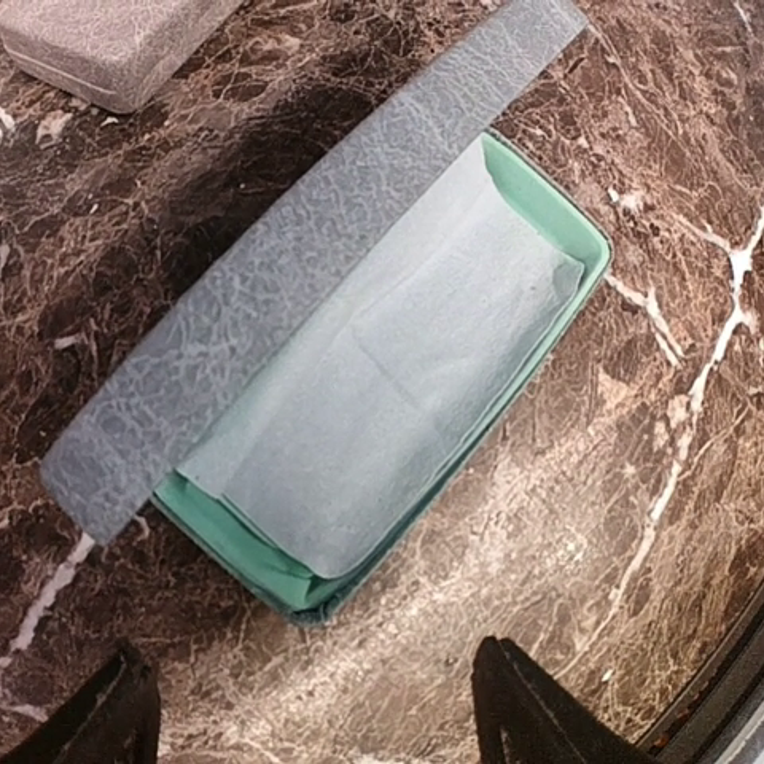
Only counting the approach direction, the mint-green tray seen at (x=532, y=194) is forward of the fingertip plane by 12 cm.
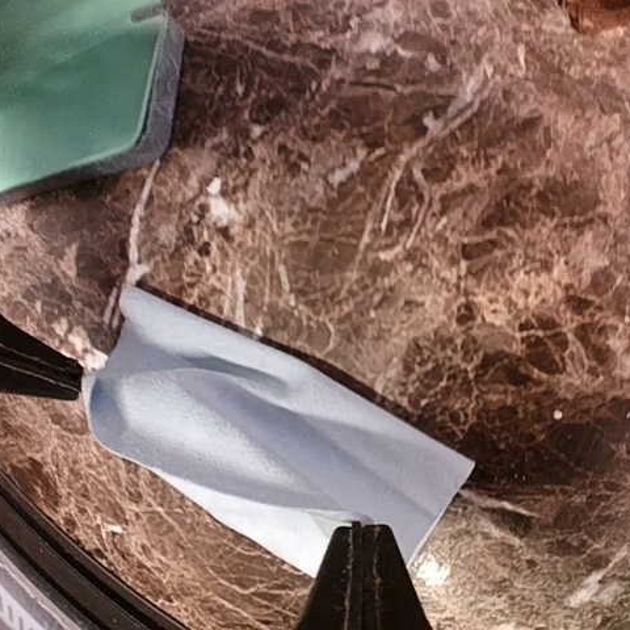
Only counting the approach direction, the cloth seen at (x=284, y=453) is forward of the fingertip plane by 4 cm.
